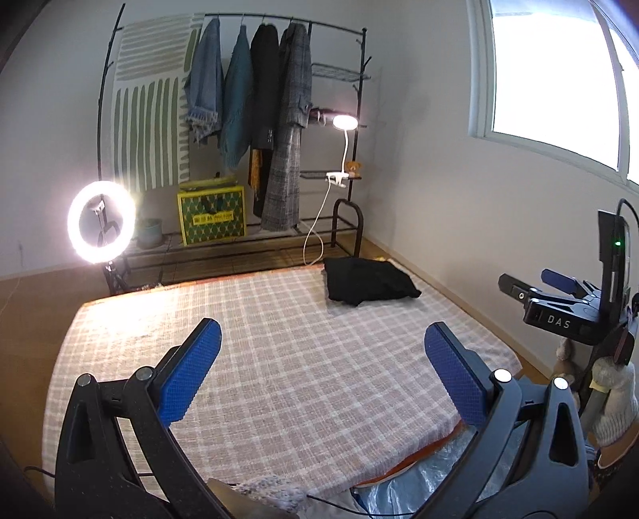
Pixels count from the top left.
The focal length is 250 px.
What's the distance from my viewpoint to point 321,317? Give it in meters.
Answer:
approximately 0.686 meters
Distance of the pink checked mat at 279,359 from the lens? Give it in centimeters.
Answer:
approximately 54.1 centimeters
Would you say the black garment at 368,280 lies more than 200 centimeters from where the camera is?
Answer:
nope
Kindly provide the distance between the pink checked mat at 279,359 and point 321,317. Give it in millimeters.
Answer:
approximately 189 millimeters
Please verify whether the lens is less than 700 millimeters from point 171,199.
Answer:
nope
